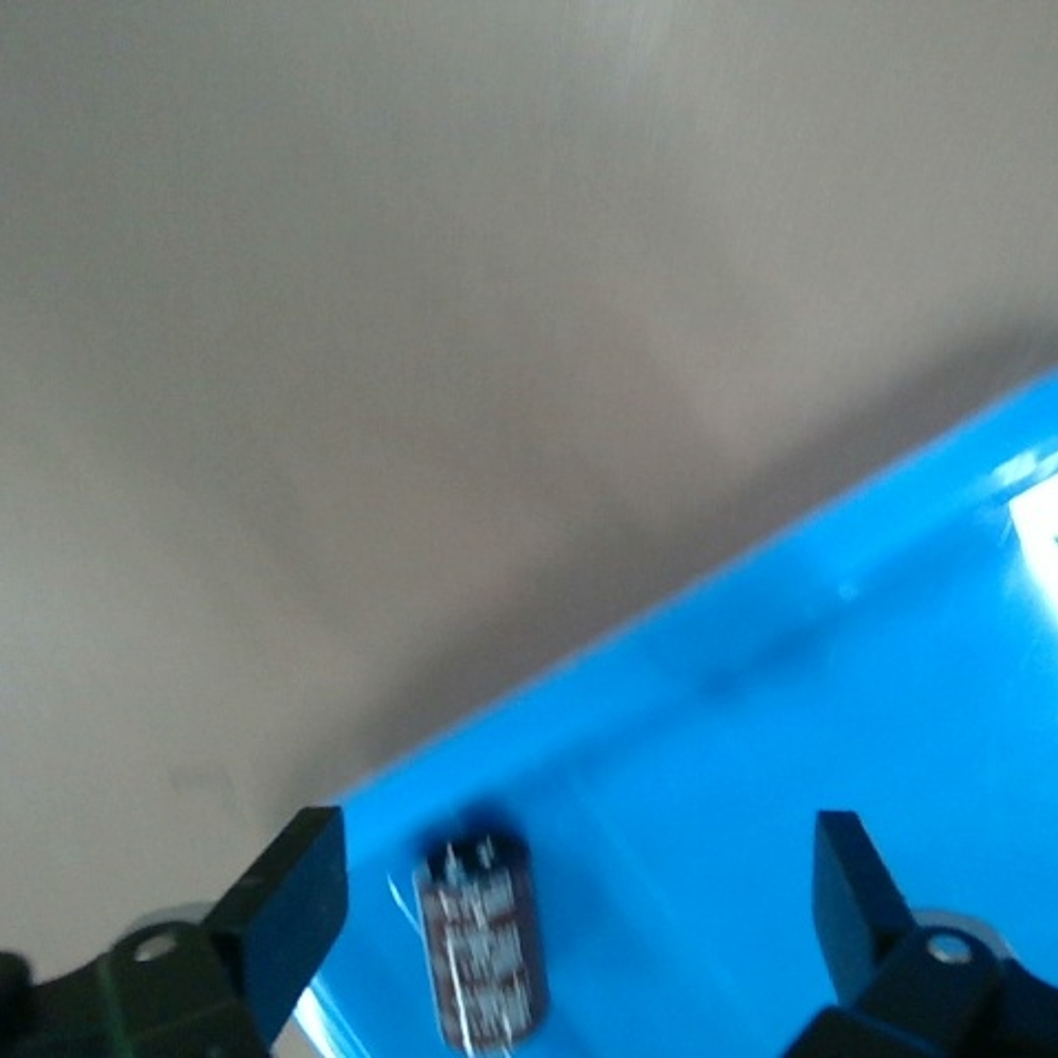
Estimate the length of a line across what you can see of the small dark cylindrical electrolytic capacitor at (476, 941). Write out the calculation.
Actual size: about 2.8 cm
Edge pixels: (425, 949), (539, 933)
Apparent size = sqrt((539 - 425)^2 + (949 - 933)^2) = 115 px
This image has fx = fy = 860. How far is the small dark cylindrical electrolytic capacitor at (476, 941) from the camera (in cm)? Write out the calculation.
Distance from the camera = focal length * actual size / apparent size = 860 * 2.8 / 115 = 20.9 cm
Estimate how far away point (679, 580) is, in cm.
21.0
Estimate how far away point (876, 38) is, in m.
0.180
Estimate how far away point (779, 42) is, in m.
0.184
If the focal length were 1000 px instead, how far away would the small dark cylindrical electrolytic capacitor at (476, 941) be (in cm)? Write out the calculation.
Distance from the camera = focal length * actual size / apparent size = 1000 * 2.8 / 115 = 24.3 cm
